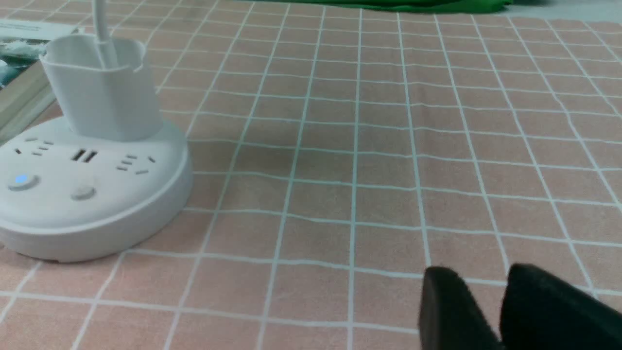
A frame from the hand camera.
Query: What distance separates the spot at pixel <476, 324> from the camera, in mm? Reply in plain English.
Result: Along the camera's viewing axis, the spot at pixel <476, 324> is 86mm out.
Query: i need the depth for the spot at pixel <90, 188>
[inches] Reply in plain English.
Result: Looking through the camera, the spot at pixel <90, 188> is about 10.9in away.
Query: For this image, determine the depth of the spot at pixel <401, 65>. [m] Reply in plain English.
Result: Along the camera's viewing axis, the spot at pixel <401, 65> is 0.494m out.
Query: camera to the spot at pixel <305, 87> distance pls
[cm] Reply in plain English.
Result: The z-distance from the camera to the spot at pixel <305, 87> is 45.0cm.
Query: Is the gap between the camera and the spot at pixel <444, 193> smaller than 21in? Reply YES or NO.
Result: YES.
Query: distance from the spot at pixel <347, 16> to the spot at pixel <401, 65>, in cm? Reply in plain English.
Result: From the spot at pixel <347, 16> to the spot at pixel <401, 65> it is 14.7cm.
